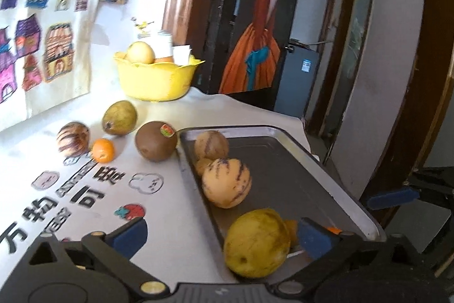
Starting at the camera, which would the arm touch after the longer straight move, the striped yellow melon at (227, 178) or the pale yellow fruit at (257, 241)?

the striped yellow melon

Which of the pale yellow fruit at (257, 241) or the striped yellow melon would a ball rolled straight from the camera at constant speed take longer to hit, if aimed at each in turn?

the striped yellow melon

